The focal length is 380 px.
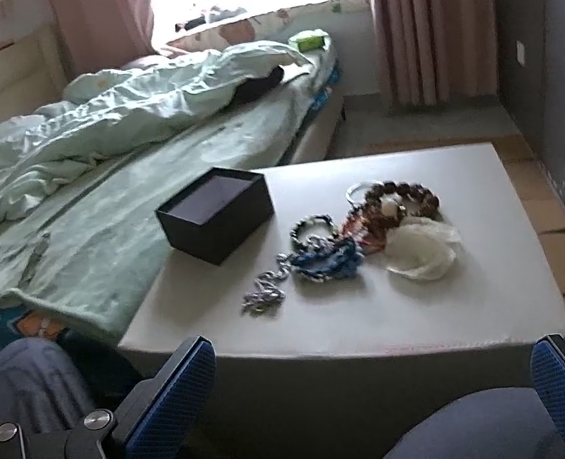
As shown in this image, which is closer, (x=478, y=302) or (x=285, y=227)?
(x=478, y=302)

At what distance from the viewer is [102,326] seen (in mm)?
413

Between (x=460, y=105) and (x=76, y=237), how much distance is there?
71.65 inches

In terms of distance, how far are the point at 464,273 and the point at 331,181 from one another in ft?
0.84

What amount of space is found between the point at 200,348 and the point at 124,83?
155.7 cm

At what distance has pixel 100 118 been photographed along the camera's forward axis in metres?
0.99

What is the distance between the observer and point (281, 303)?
1.203 feet

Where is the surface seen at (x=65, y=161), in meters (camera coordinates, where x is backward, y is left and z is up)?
(-0.996, 0.664, 0.194)

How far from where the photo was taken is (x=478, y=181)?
429mm

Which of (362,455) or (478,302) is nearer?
(478,302)

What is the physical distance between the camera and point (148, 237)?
21.56 inches

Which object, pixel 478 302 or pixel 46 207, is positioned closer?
pixel 478 302

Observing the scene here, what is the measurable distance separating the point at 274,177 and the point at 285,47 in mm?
670

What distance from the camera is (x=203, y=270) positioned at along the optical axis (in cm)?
44.7

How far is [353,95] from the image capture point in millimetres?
1948

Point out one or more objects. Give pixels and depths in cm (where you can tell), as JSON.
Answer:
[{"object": "open black box", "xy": [215, 215], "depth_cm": 42.7}, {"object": "brown bead bracelet", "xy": [397, 201]}, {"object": "green sheet", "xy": [76, 238], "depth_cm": 62.0}, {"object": "pale grey table", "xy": [427, 311], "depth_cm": 30.1}, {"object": "silver chain", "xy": [265, 291]}]

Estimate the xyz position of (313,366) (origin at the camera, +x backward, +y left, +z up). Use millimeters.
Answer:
(-300, -22, -113)

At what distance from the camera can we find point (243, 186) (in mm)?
502
